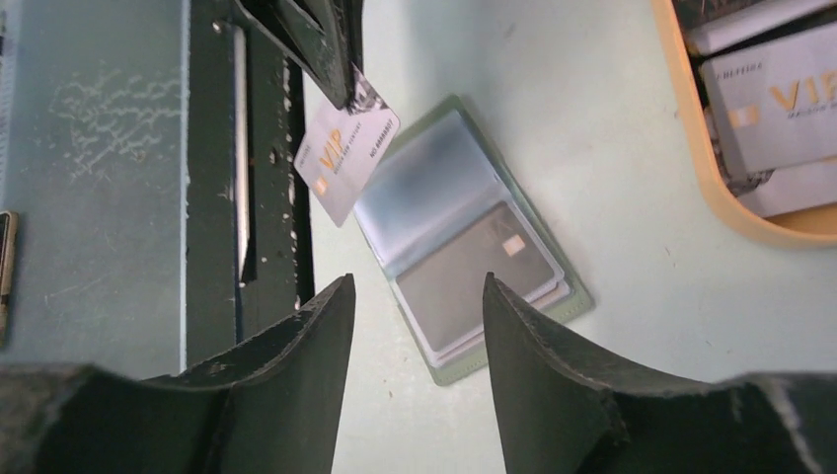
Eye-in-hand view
Operator: Suppose I rotate this shot 90° counterclockwise to make it portrait. Will the grey credit card at (x=495, y=247) sit lower or higher in the frame than the whitish VIP card at (x=349, y=133)?
1: higher
2: lower
Robot: 1
Operator: To narrow the gap between the whitish VIP card at (x=349, y=133) and the grey credit card at (x=495, y=247) by nudging only the grey credit card at (x=495, y=247), which side of the grey credit card at (x=495, y=247) do you touch, right or left, in the camera's view?
1: left
2: right
Robot: 2
Operator: If the photo were flipped upside down, which of the grey credit card at (x=495, y=247) or the whitish VIP card at (x=349, y=133) would end up nearer the bottom edge?
1: the whitish VIP card
2: the grey credit card
Robot: 1
